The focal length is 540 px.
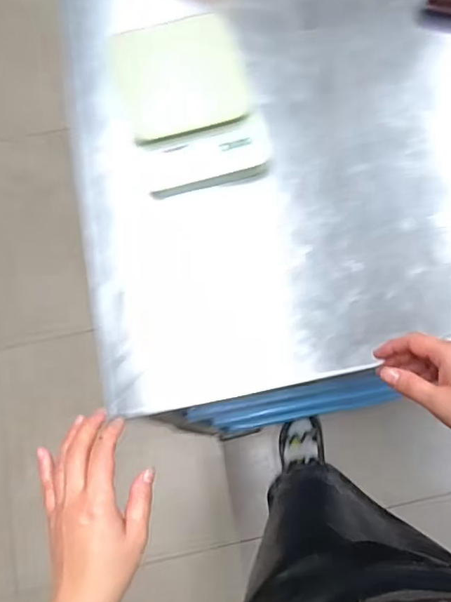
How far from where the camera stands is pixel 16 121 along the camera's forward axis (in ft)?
6.370

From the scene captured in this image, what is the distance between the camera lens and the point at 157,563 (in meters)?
1.309

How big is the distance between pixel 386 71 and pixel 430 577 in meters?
0.569

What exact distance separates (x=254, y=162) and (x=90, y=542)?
41.9 centimetres

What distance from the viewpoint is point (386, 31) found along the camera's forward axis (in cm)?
67.9

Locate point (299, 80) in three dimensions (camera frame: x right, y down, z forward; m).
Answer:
(0.092, -0.262, 0.660)

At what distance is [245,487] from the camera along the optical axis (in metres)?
1.351

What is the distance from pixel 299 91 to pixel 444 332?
1.085 feet

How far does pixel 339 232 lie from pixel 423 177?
0.412ft

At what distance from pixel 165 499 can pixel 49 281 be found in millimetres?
704

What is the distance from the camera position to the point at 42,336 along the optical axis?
5.245 ft

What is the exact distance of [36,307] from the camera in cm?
160.9

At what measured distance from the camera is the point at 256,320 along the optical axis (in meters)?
0.603

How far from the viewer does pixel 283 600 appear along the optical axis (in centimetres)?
52.3

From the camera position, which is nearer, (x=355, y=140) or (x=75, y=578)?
(x=75, y=578)

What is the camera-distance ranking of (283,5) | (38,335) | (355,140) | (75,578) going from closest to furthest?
(75,578), (355,140), (283,5), (38,335)

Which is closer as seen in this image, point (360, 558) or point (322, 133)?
point (360, 558)

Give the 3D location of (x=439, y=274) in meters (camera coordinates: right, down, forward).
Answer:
(0.239, -0.029, 0.576)

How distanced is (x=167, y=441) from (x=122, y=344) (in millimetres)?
853

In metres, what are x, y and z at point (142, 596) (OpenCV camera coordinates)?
(-0.187, 0.695, 1.273)

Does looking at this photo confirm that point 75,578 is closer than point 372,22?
Yes

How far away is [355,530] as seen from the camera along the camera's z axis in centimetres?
77.3

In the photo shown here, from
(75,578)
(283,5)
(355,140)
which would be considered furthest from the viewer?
(283,5)
